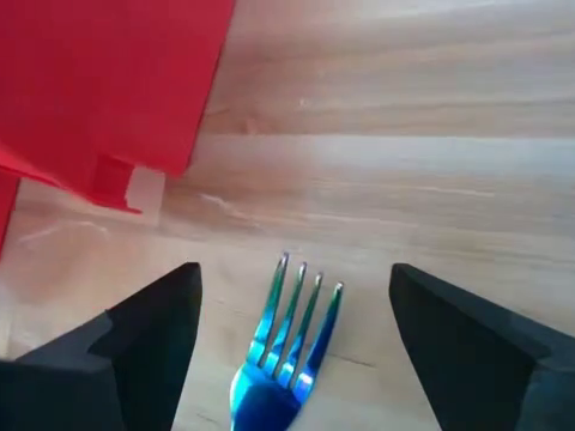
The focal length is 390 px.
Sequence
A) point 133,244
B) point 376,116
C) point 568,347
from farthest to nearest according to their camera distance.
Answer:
point 133,244
point 376,116
point 568,347

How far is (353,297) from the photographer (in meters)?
0.130

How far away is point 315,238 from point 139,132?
70 mm

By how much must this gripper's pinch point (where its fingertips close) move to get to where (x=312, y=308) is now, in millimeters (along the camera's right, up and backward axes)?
(5, -14, -24)

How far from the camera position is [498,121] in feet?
0.403

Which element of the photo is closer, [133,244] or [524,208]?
[524,208]

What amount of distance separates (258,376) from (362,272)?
2.01 inches

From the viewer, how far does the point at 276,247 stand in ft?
0.464

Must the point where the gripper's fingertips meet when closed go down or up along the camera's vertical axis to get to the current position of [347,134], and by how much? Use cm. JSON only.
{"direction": "up", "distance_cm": 4.6}

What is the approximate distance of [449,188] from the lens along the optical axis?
0.410 ft

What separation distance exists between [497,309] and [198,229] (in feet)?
0.353

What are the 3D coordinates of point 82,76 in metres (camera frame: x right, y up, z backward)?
(-0.054, 0.037, -0.099)

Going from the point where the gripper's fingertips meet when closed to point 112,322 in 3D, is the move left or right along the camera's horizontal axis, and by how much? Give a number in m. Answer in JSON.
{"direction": "left", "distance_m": 0.035}

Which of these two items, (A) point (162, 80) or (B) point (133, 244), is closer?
(A) point (162, 80)

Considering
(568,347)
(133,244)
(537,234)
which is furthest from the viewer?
(133,244)

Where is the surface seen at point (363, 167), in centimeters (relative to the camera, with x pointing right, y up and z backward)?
(2.6, 1.7, -13.5)

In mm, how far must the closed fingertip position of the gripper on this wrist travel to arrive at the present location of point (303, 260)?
28

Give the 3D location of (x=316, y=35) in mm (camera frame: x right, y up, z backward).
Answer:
(11, 68, -148)

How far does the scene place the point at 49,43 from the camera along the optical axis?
89 mm

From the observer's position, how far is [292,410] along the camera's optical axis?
0.130m

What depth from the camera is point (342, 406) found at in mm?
126

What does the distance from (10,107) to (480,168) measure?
128 millimetres

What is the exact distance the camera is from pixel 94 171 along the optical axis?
0.110 m

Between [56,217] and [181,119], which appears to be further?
[56,217]

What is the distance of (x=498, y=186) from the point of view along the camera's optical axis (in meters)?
0.120

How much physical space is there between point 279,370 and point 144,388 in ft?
0.240

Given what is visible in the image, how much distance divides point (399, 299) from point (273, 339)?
0.169 feet
